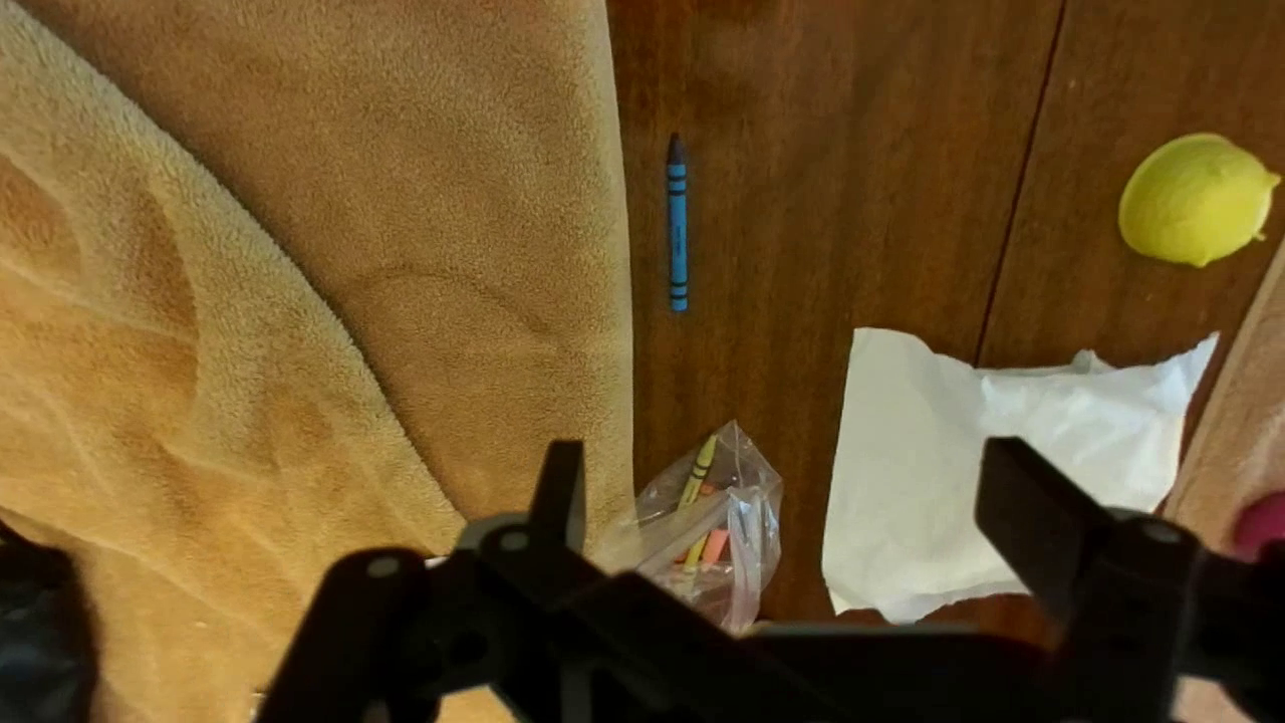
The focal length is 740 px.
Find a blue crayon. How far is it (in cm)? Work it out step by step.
Location: (678, 233)
Edges: (676, 135), (679, 311)
Size in the image = sqrt((679 - 676)^2 + (311 - 135)^2) = 176 px
Physical size ≈ 8.5 cm
Depth = focal length * physical size / size in the image = 740 * 8.5 / 176 = 35.7 cm
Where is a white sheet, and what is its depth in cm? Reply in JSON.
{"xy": [914, 482], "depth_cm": 43.1}
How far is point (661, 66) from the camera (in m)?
0.32
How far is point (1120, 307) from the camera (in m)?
0.39
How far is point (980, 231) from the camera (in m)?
0.36
